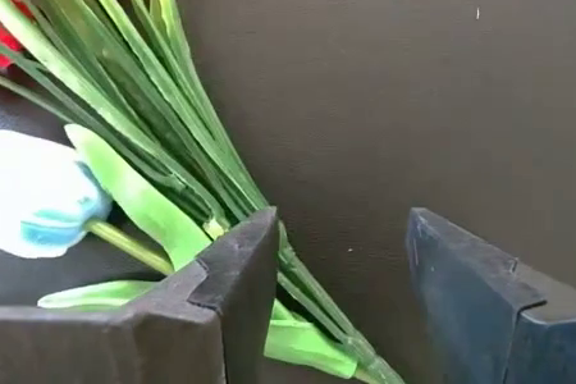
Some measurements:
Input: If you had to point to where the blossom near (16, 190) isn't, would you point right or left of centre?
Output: Right
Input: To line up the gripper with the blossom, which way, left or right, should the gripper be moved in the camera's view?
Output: Left
